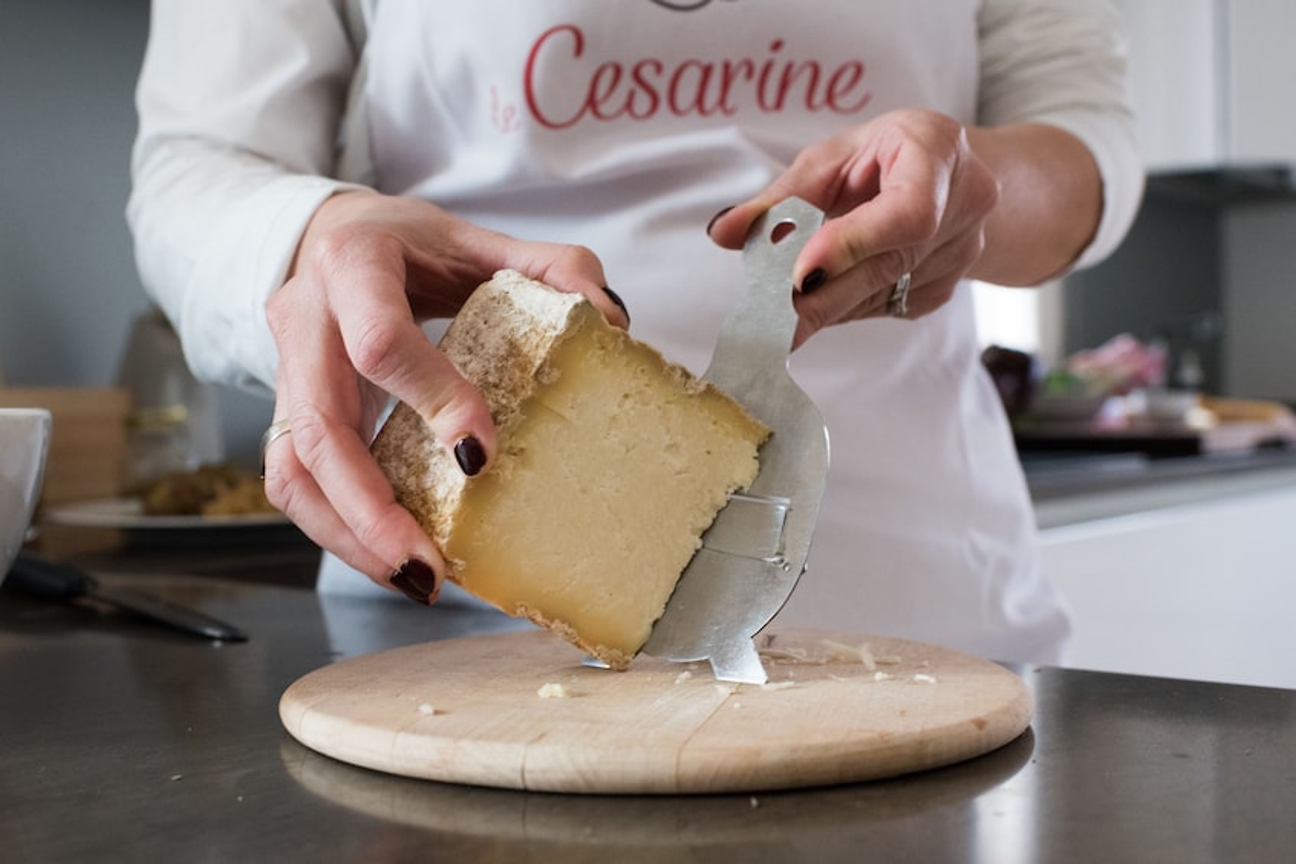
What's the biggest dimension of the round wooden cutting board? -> 26.9 cm.
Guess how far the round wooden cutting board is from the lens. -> 82.9 cm.
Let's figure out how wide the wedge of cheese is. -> 12.8 cm.
